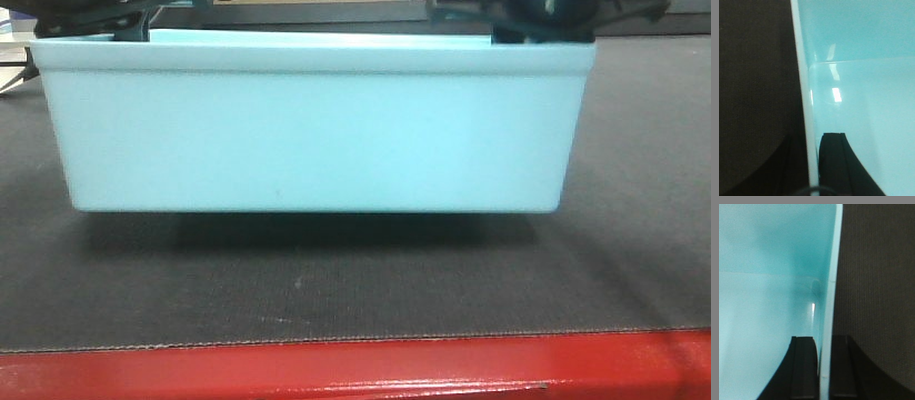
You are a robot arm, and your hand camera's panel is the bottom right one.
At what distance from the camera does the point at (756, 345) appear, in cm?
Roughly 20 centimeters from the viewpoint.

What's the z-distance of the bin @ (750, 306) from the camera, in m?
The camera is 0.21 meters from the bin @ (750, 306).

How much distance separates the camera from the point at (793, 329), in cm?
That's 21 centimeters.

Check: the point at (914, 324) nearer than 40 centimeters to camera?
yes

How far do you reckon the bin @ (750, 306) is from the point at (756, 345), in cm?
Close to 4 centimeters.

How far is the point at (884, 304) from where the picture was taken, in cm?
22 centimeters, roughly.

